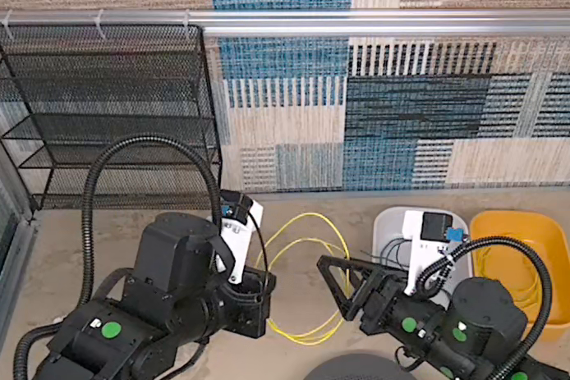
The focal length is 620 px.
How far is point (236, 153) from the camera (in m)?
1.194
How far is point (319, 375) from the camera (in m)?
0.921
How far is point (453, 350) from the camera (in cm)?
60.6
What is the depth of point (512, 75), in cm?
109.6
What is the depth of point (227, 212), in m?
0.636
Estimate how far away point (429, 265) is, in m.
0.663
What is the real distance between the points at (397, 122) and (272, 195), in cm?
29.1
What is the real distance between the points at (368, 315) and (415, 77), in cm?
58.4
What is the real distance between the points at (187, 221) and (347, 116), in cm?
65.4
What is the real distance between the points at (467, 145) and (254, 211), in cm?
69.6
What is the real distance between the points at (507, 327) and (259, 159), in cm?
74.9
